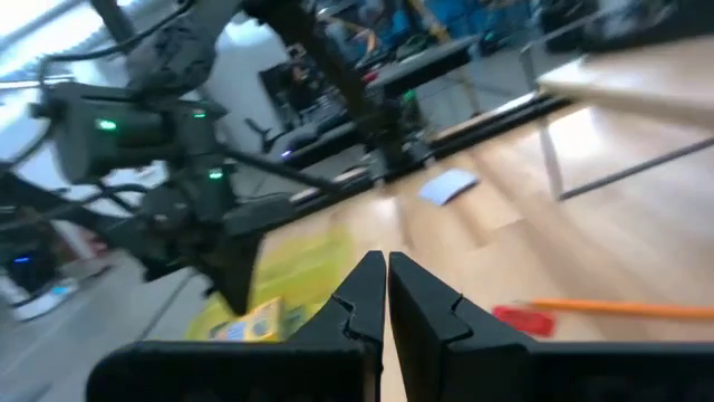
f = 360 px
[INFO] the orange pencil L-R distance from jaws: 17 centimetres right
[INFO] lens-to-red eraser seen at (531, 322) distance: 29 centimetres
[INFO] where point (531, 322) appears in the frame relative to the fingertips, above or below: below
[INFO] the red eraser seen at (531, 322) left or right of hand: right
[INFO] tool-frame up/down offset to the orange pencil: 12 centimetres down
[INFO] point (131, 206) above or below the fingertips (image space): above
